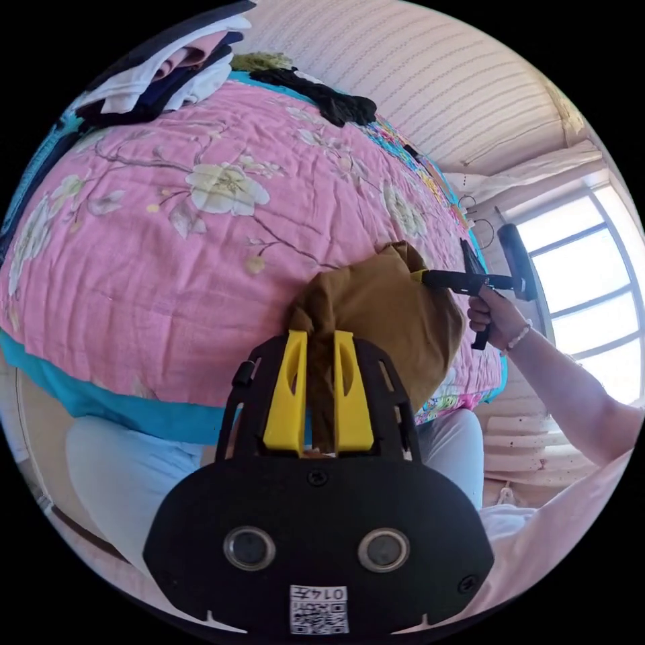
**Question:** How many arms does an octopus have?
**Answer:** An octopus has eight arms.

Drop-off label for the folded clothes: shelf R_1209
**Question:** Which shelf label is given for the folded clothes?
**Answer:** The folded clothes go to shelf R_1209.

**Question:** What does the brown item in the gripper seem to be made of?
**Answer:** Some kind of fabric

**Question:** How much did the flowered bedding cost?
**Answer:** The photo can't show what it cost, so I can't tell.

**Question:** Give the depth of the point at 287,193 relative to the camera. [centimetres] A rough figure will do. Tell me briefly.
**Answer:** Somewhere near 21 cm.

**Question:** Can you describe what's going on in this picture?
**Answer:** Someone beside a bed with pink floral bedding is handling a brown cloth with hand-held grippers, with folded clothes stacked at the far corner and a bright window to the right.

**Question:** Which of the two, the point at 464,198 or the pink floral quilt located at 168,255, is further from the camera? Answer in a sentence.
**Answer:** I think the point at 464,198.

